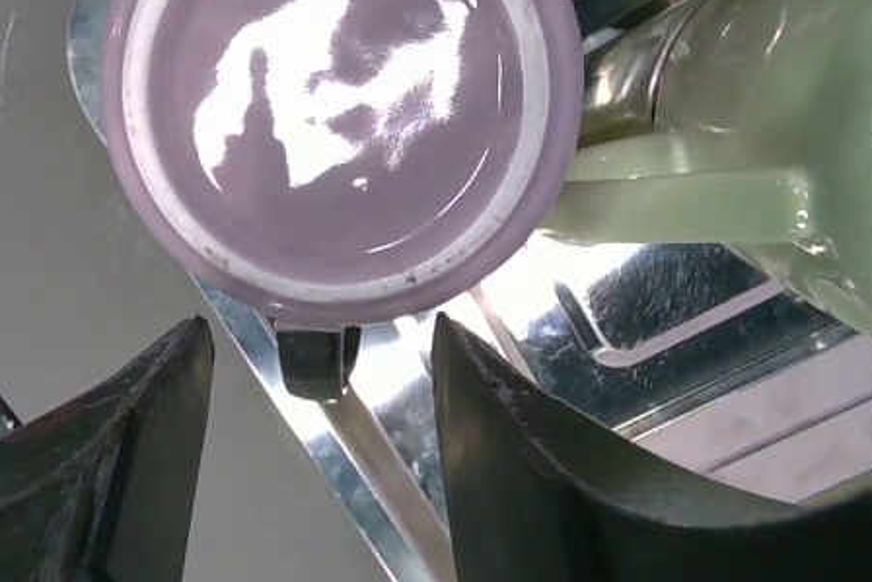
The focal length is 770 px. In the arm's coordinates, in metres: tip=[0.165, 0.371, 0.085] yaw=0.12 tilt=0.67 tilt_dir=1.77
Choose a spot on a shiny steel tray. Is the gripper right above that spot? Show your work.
Shiny steel tray: at (641, 333)
Spot straight below the gripper: (321, 335)
Gap right in the image ~ 0.086 m
Gap up in the image ~ -0.022 m
Image right, in the arm's axes = (cos(yaw), sin(yaw)) = (cos(0.12), sin(0.12)) = (0.993, 0.120)
Image up, in the arm's axes = (-sin(yaw), cos(yaw)) = (-0.120, 0.993)
Move = gap right * image right + gap up * image up = 0.086 * (0.993, 0.120) + (-0.022) * (-0.120, 0.993) = (0.088, -0.012) m
New position = tip + move = (0.165, 0.371) + (0.088, -0.012) = (0.253, 0.359) m
Length of the move = sqrt(0.088**2 + (-0.012)**2) = 0.089 m
Lined up (within 0.02 m)? 0.089 >= 0.02, so no
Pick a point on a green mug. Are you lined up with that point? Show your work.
Green mug: at (800, 146)
Spot straight below the gripper: (321, 335)
Gap right in the image ~ 0.084 m
Gap up in the image ~ 0.038 m
Image right, in the arm's axes = (cos(yaw), sin(yaw)) = (cos(0.12), sin(0.12)) = (0.993, 0.120)
Image up, in the arm's axes = (-sin(yaw), cos(yaw)) = (-0.120, 0.993)
Move = gap right * image right + gap up * image up = 0.084 * (0.993, 0.120) + 0.038 * (-0.120, 0.993) = (0.079, 0.048) m
New position = tip + move = (0.165, 0.371) + (0.079, 0.048) = (0.244, 0.419) m
Length of the move = sqrt(0.079**2 + 0.048**2) = 0.092 m
Lined up (within 0.02 m)? 0.092 >= 0.02, so no
